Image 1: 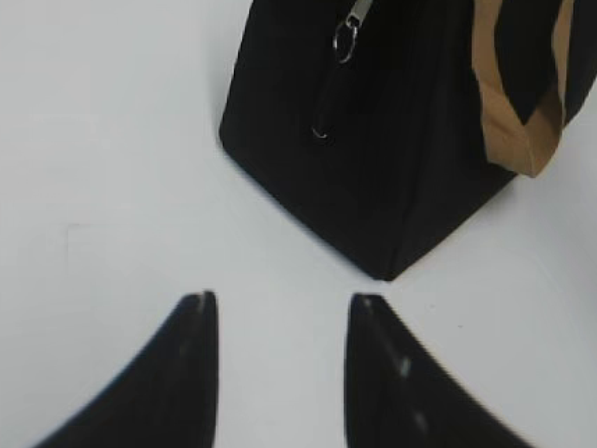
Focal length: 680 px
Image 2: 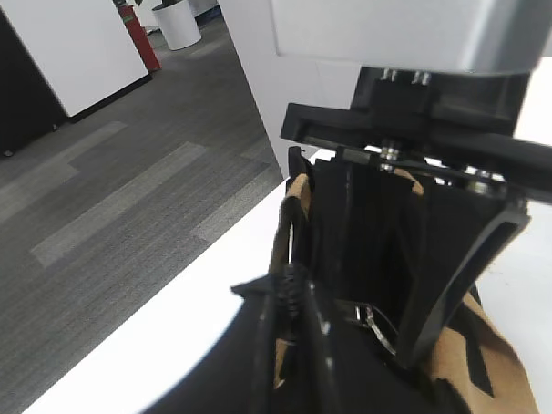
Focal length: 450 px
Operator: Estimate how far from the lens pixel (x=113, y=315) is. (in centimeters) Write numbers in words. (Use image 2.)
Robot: one hundred sixty-four centimetres
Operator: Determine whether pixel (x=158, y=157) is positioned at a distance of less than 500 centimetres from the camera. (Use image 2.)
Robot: yes
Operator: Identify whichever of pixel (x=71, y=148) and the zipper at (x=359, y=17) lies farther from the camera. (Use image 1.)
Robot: pixel (x=71, y=148)
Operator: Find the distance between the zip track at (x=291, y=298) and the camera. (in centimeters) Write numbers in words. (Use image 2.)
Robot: eleven centimetres
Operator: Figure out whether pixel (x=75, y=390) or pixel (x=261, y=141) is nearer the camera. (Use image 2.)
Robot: pixel (x=75, y=390)
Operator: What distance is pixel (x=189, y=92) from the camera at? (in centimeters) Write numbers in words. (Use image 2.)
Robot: three hundred sixteen centimetres
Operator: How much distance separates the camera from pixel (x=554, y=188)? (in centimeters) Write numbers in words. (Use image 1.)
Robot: forty-eight centimetres
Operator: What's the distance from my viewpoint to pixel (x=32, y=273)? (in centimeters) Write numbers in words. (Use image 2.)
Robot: two hundred three centimetres
